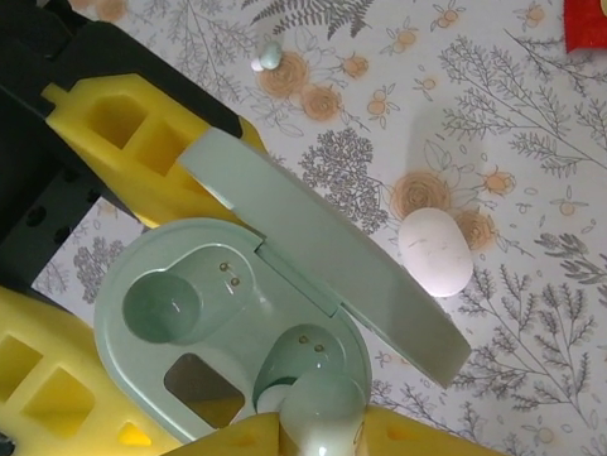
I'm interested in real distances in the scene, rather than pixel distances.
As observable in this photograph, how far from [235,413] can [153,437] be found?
1.6cm

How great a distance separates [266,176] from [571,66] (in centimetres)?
36.1

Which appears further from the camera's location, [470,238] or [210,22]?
[210,22]

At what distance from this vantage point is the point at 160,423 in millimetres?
92

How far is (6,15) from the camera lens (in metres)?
0.10

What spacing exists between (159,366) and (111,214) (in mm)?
330

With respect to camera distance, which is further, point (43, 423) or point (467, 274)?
point (467, 274)

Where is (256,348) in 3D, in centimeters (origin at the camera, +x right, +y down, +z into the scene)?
(-0.9, 2.4, 9.7)

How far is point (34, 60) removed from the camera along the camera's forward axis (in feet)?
0.33

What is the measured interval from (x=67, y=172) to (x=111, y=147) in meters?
0.05

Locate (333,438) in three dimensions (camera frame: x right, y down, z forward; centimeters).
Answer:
(0.5, 3.5, 8.0)

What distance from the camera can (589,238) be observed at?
0.32m

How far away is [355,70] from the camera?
0.38 metres

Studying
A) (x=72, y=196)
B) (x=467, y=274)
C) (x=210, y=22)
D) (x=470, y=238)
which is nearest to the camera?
(x=72, y=196)

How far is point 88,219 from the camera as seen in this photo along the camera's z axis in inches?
15.69

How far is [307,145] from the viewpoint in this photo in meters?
0.38

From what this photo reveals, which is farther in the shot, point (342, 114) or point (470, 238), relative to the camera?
point (342, 114)

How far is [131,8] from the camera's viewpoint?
1.443 feet

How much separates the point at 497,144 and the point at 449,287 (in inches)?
4.49

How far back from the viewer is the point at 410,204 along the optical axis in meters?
0.35

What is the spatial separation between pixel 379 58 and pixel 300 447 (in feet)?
1.15

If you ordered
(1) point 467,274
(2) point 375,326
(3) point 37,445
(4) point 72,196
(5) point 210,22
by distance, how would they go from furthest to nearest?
(5) point 210,22, (1) point 467,274, (4) point 72,196, (3) point 37,445, (2) point 375,326

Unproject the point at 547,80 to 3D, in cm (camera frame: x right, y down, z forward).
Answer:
(17.5, -10.6, 35.3)
